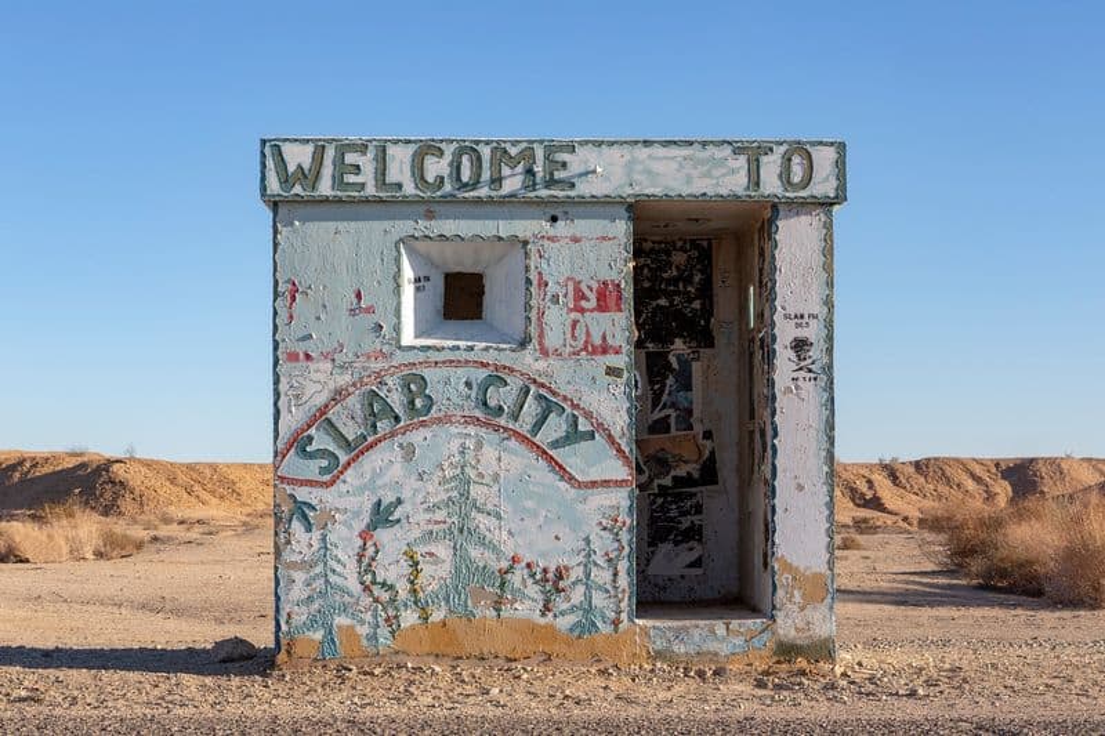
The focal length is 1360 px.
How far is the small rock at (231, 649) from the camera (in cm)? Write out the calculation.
Opposite edges: (210, 655), (258, 648)
Physical size ≈ 39.9 cm
Size in the image = √((258 − 210)² + (655 − 648)²) = 49 px
Distance = focal length × physical size / size in the image = 1360 × 39.9 / 49 = 1107.4 cm
